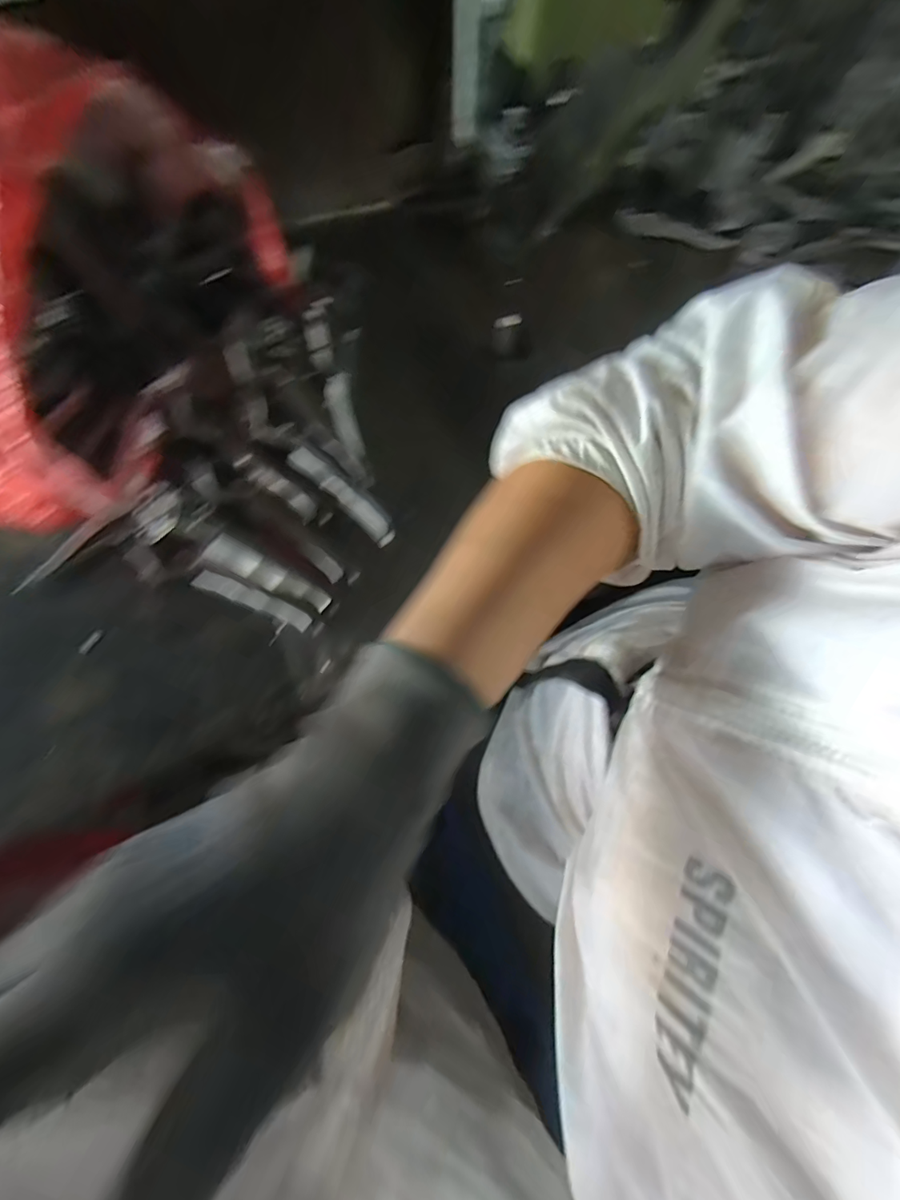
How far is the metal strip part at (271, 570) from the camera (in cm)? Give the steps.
Endpoints: (207, 544), (329, 605)
True size ≈ 11.7 cm
Size in pixels = √((329 − 207)² + (605 − 544)²) = 136 px
Focal length ≈ 470 px
Distance = focal length × true size ÷ size in pixels = 470 × 11.7 ÷ 136 = 40.4 cm
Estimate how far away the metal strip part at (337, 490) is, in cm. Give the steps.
Endpoints: (293, 449), (392, 538)
True size ≈ 12.0 cm
Size in pixels = √((392 − 293)² + (538 − 449)²) = 133 px
Distance = focal length × true size ÷ size in pixels = 470 × 12.0 ÷ 133 = 42.4 cm
